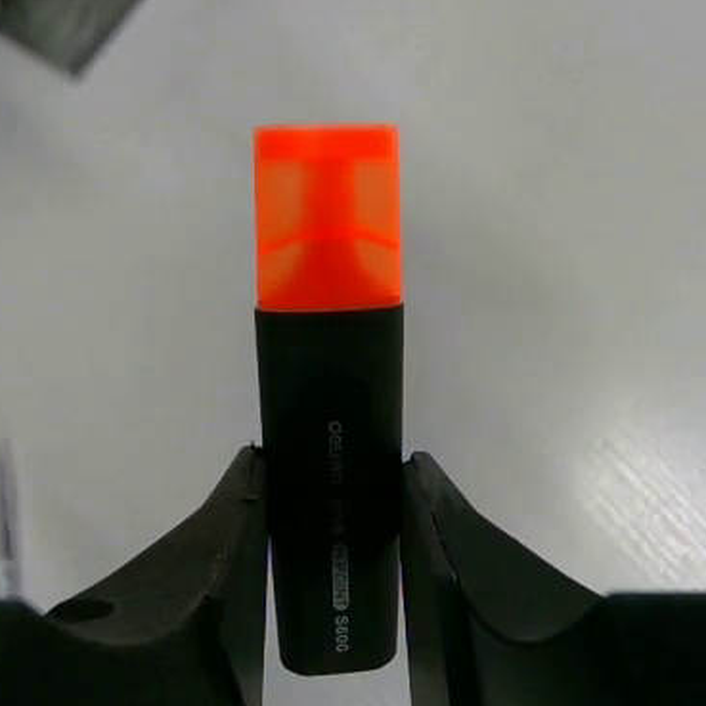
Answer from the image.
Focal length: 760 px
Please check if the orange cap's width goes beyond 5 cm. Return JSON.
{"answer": false}
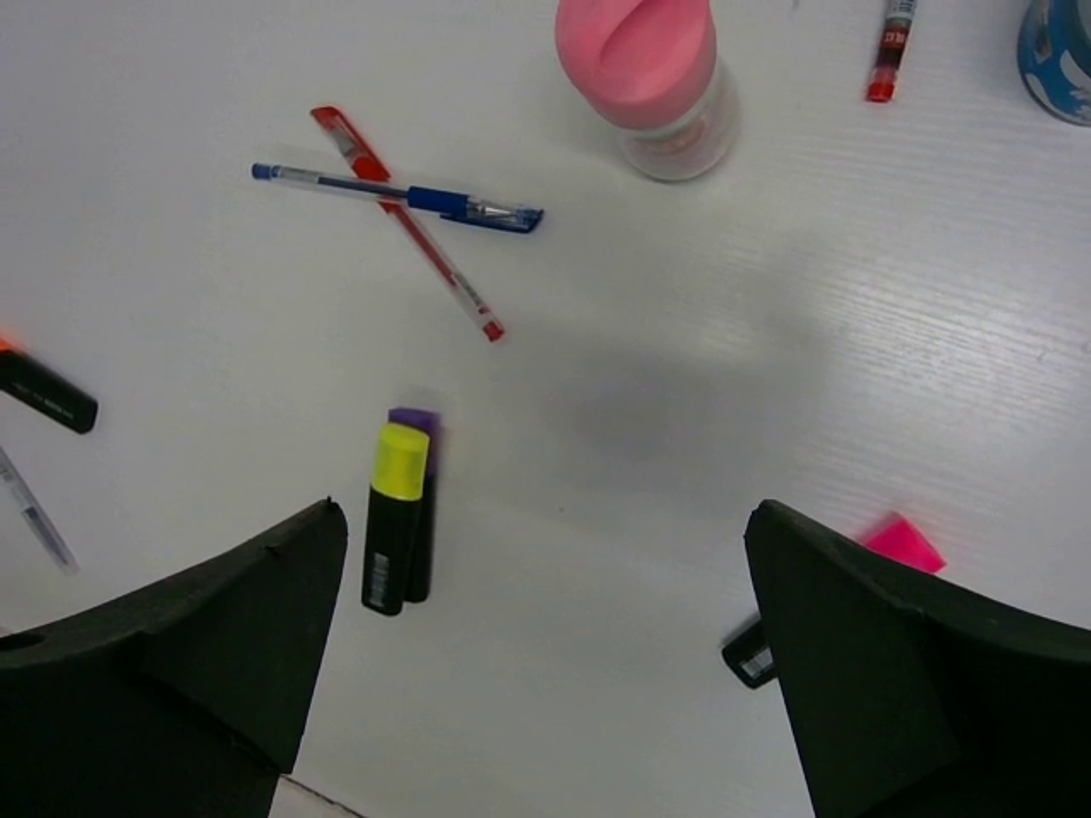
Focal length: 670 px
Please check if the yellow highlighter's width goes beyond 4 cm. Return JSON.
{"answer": false}
